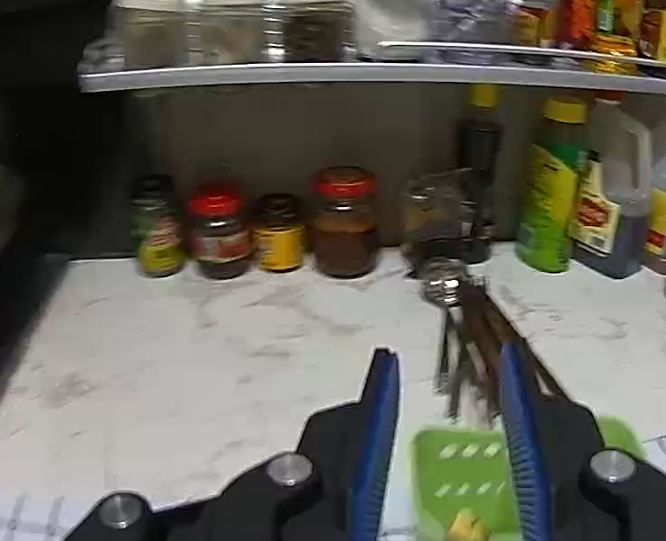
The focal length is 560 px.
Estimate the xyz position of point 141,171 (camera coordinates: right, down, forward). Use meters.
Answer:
(-0.268, -0.130, 0.728)

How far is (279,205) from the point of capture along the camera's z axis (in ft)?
2.41

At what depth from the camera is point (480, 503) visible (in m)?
0.35

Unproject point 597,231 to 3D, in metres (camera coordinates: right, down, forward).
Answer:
(0.367, -0.052, 0.712)

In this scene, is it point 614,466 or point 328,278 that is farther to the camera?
point 328,278

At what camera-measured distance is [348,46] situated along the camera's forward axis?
1.934 feet

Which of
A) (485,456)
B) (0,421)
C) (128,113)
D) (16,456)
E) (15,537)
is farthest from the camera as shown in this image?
(128,113)

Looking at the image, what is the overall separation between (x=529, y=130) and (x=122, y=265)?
0.61 meters

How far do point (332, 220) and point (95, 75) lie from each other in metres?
0.34

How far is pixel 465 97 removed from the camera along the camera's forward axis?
0.70m

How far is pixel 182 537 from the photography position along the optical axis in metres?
0.08

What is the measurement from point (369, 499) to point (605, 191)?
718mm

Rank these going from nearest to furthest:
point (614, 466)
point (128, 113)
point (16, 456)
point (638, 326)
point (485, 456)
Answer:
1. point (614, 466)
2. point (485, 456)
3. point (16, 456)
4. point (638, 326)
5. point (128, 113)

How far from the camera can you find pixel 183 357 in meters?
0.60

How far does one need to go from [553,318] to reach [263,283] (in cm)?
37.5

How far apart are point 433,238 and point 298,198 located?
193 millimetres

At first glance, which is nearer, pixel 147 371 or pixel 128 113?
pixel 147 371

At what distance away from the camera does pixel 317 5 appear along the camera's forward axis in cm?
55.6

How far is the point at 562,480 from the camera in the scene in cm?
7.6

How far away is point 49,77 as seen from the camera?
2.067ft

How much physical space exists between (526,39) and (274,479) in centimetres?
64.0

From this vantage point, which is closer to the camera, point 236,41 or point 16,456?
point 16,456

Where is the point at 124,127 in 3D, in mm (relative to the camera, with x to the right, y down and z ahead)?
(-287, -183, 693)
